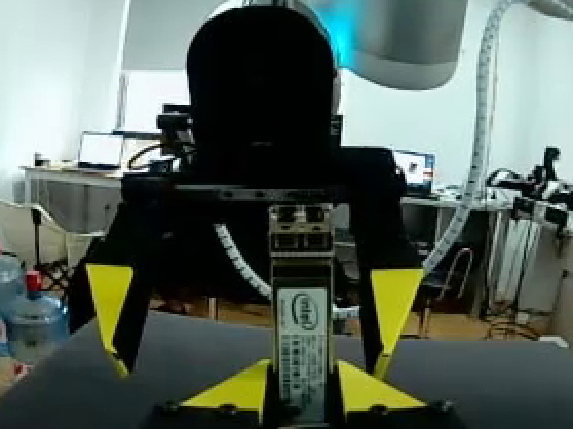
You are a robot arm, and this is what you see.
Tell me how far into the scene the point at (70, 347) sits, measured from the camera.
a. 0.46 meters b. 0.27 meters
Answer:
a.
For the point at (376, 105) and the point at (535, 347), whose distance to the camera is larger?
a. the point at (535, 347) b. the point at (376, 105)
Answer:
b.
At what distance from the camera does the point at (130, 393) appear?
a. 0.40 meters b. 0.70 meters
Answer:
a.
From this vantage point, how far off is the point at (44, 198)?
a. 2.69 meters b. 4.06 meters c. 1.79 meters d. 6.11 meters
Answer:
a.
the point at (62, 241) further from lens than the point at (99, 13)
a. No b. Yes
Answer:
a.
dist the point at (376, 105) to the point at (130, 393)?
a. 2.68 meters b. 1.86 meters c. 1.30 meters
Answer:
a.
